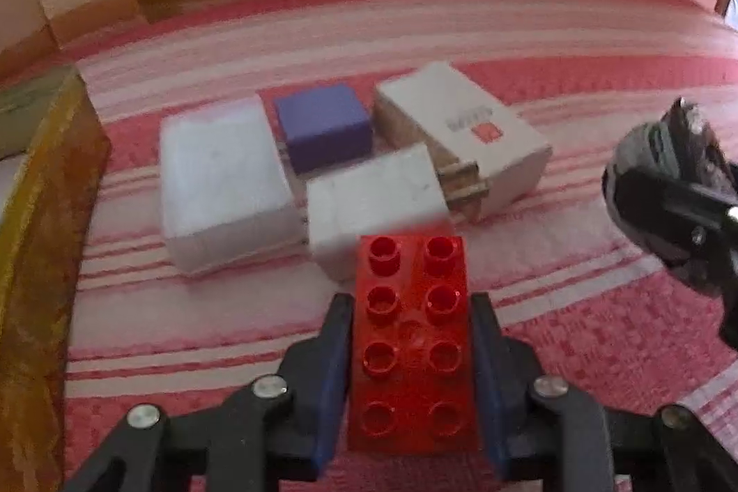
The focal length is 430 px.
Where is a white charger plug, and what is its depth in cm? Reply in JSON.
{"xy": [378, 210], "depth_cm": 13.9}
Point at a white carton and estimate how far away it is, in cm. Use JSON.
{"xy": [465, 134], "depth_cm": 17.0}
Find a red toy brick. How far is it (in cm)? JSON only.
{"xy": [412, 343], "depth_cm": 10.2}
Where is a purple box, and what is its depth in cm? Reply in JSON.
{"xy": [322, 127], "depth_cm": 18.0}
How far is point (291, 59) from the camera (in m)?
0.256
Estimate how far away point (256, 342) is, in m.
0.131
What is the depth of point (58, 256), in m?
0.126
